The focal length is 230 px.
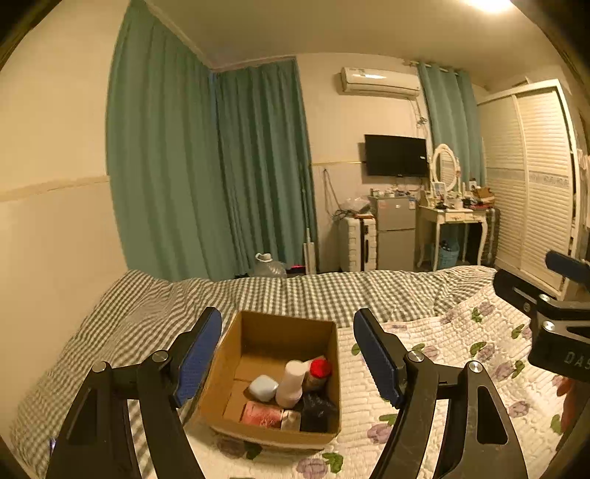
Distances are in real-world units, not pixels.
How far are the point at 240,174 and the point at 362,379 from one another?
2.283 meters

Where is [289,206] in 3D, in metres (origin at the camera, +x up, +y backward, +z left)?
(0.483, -2.378, -0.040)

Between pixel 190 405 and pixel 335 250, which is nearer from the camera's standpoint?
pixel 190 405

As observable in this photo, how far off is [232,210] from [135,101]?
5.181 ft

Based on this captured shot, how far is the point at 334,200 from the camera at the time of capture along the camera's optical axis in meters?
2.270

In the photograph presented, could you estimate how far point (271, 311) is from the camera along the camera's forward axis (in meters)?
0.589

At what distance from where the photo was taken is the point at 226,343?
0.356 m

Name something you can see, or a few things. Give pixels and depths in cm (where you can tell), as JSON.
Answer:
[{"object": "grey checked blanket", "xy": [155, 310], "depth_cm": 58.0}, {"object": "louvred wardrobe", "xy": [535, 184]}, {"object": "dressing table", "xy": [454, 217], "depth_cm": 173.7}, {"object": "water jug", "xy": [267, 267]}, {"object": "white bottle", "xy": [290, 378], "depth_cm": 30.8}, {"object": "pink packet", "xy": [260, 413], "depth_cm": 31.3}]

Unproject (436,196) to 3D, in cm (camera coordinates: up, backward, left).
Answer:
(57.8, -193.5, -157.0)

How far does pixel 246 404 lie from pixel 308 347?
6.62 inches

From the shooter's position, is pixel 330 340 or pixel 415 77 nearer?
pixel 330 340

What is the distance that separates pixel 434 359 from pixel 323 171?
2110 mm

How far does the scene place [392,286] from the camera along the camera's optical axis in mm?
619

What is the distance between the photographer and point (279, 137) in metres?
2.163

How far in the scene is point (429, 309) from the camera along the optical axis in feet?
1.657

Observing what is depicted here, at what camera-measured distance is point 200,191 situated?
5.661 ft

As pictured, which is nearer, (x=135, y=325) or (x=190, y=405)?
(x=190, y=405)

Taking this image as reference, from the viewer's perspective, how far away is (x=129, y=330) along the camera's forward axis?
42.7 cm
